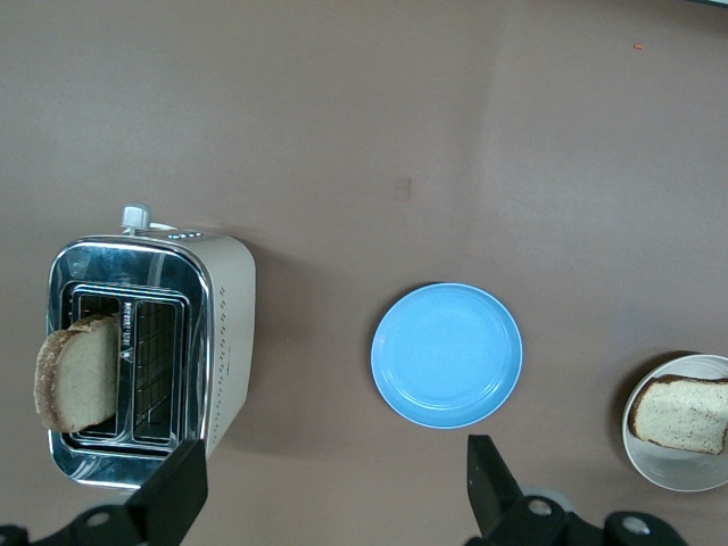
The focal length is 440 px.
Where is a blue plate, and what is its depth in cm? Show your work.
Location: (446, 347)
Opposite edges: (371, 356), (521, 356)
Size in the image = 521 - 371 = 150 px
Actual size ≈ 19.9 cm
Depth = focal length × actual size / size in the image = 440 × 19.9 / 150 = 58.4 cm
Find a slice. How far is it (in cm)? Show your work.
Location: (678, 412)
Opposite edges: (676, 449), (682, 376)
Size in the image = √((682 - 676)² + (449 - 376)²) = 73 px
Actual size ≈ 10.3 cm
Depth = focal length × actual size / size in the image = 440 × 10.3 / 73 = 62.1 cm
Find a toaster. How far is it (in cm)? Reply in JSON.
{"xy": [178, 287], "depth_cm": 40.0}
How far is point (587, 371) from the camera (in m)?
0.606
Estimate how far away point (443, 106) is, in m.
0.553
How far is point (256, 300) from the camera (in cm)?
58.9
